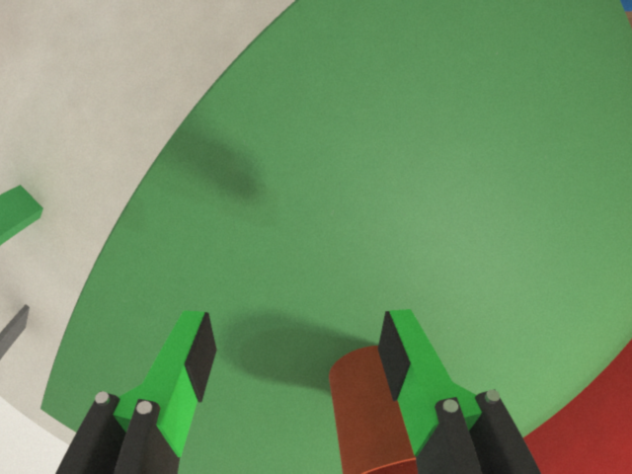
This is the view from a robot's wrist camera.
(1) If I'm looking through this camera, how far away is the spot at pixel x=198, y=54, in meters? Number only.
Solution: 0.834
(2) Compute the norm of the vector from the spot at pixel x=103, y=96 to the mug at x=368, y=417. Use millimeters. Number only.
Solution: 1263
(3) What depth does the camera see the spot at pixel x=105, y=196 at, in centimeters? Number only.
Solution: 100.6
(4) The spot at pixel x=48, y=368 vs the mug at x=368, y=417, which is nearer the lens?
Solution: mug at x=368, y=417
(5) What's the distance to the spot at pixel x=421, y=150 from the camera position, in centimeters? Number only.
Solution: 16.4
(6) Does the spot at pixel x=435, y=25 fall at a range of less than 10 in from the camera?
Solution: Yes
